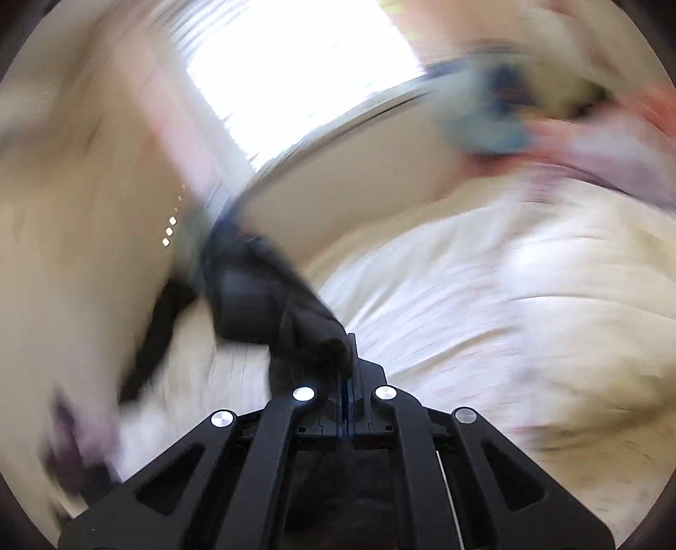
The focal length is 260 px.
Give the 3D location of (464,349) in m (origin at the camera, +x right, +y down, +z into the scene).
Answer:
(0.150, 0.086, 0.266)

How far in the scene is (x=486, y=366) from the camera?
230mm

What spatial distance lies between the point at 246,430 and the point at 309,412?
0.022m

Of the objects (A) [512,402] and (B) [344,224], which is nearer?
(A) [512,402]

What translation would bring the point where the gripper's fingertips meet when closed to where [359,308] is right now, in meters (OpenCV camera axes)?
(0.041, 0.020, 0.313)

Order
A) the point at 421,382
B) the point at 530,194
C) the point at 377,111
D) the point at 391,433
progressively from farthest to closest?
the point at 377,111
the point at 530,194
the point at 421,382
the point at 391,433

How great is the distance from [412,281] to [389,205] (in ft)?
1.435

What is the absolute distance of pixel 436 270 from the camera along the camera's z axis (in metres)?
0.409

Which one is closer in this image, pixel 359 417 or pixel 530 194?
pixel 359 417

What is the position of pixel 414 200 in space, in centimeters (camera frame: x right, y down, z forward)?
(25.0, -23.4, 77.4)

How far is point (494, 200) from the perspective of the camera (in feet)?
1.520

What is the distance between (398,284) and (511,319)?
20.9 cm

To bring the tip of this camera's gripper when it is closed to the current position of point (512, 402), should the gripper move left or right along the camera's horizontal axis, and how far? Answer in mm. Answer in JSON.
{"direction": "right", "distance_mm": 165}

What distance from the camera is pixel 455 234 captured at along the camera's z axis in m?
0.441

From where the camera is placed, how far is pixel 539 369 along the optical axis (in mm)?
157

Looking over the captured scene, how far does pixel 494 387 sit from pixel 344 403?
0.206 metres

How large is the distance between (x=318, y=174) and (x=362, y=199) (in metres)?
0.159

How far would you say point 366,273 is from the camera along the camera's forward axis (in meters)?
0.500

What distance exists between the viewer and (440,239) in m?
0.455

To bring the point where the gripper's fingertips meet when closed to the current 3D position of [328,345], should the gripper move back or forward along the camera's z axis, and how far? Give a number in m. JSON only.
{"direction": "back", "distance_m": 0.033}

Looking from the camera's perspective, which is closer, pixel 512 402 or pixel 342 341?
pixel 342 341

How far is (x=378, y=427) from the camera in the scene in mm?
70

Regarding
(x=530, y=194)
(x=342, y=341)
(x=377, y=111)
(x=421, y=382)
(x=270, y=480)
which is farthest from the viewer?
(x=377, y=111)

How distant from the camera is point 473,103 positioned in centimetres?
54.2

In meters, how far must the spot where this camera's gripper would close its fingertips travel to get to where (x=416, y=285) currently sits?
0.312

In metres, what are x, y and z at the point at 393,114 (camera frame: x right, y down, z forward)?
(0.180, -0.489, 0.672)

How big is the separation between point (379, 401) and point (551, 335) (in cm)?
18.4
